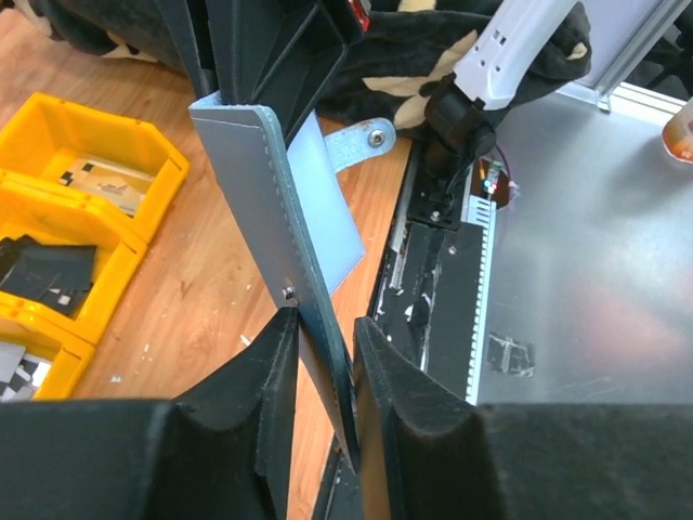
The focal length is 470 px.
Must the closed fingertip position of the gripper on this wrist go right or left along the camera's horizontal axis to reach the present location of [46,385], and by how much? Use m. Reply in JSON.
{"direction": "left", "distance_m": 0.259}

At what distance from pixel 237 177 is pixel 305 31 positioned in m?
0.088

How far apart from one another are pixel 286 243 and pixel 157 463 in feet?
0.299

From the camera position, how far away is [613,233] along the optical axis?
2.190 feet

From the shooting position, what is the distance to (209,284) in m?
0.520

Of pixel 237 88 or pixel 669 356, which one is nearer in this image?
pixel 237 88

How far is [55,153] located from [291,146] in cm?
50.0

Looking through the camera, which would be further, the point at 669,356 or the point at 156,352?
the point at 669,356

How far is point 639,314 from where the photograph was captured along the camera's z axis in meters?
0.607

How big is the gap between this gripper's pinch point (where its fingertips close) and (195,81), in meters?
0.102

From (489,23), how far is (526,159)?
10.16 inches

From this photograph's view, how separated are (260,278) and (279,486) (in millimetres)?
436

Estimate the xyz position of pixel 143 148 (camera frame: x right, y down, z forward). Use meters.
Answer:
(-0.238, -0.130, 0.539)

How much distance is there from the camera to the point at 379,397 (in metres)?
0.089

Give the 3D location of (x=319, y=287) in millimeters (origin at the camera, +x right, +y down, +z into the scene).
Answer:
(-7, 7, 125)

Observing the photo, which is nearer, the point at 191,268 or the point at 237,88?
the point at 237,88

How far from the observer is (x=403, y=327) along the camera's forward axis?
536 millimetres

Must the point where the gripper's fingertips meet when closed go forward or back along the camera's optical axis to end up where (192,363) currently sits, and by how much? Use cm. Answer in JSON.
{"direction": "forward", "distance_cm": 32.5}

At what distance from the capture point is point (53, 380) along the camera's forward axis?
1.325ft

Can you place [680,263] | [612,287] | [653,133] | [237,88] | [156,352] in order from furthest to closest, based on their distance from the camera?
[653,133]
[680,263]
[612,287]
[156,352]
[237,88]

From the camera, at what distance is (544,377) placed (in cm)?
53.7

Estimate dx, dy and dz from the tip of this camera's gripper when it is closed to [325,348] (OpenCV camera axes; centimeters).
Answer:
(0.0, 0.6, -1.3)

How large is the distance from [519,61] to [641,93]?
51.4 centimetres

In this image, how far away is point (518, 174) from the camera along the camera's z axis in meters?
0.691

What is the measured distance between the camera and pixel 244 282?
0.529 meters

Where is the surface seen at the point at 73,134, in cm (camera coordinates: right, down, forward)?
(-32.6, -14.9, 54.3)

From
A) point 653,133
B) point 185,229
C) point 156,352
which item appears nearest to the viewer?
point 156,352
